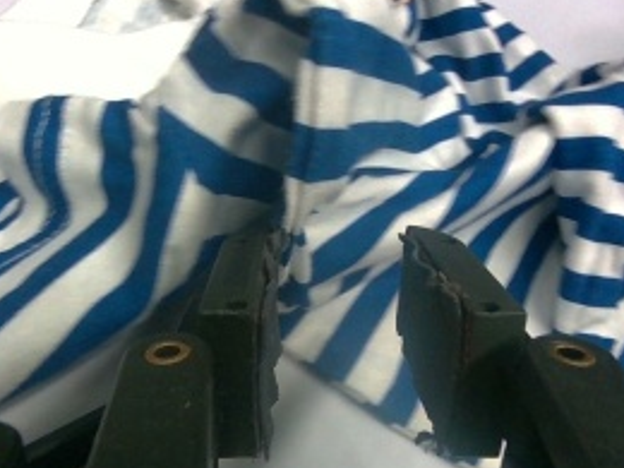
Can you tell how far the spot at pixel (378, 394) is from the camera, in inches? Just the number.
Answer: 5.0
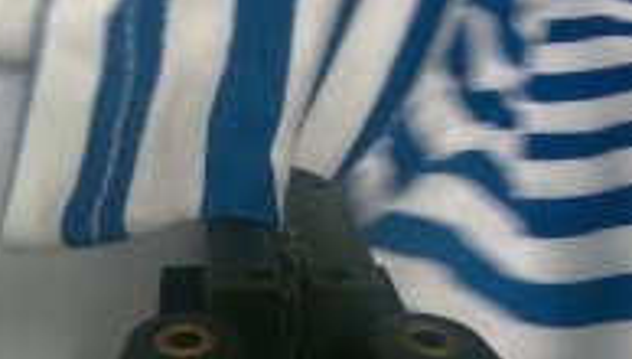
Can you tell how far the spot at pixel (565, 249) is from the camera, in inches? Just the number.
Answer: 5.4
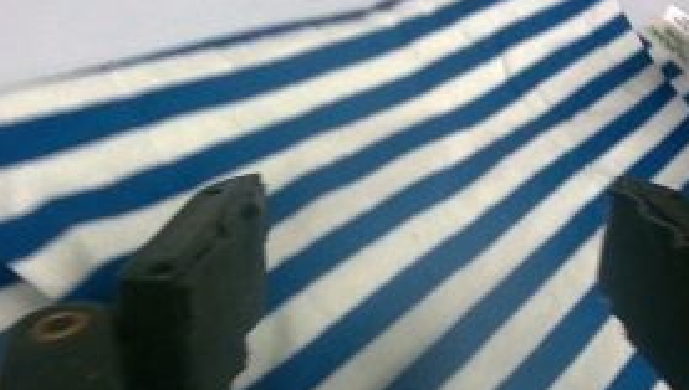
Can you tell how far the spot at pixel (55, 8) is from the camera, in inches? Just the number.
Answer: 6.9
